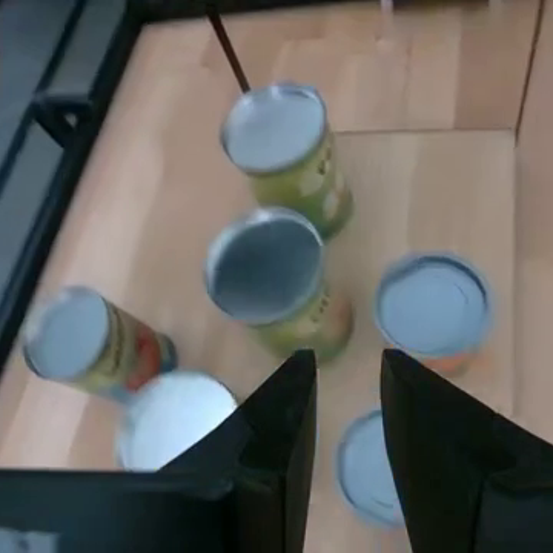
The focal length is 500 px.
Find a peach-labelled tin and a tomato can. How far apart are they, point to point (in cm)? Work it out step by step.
Peach-labelled tin: at (433, 301), depth ≈ 28.3 cm
Tomato can: at (91, 347), depth ≈ 29.6 cm
Difference across the image ≈ 20.2 cm
Depth difference = 29.6 - 28.3 = 1.3 cm
Total distance = sqrt(difference across the image^2 + depth difference^2) = sqrt(20.2^2 + 1.3^2) = 20.2 cm
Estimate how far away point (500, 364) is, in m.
0.31
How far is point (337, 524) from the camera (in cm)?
29.7
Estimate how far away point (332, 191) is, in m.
0.34
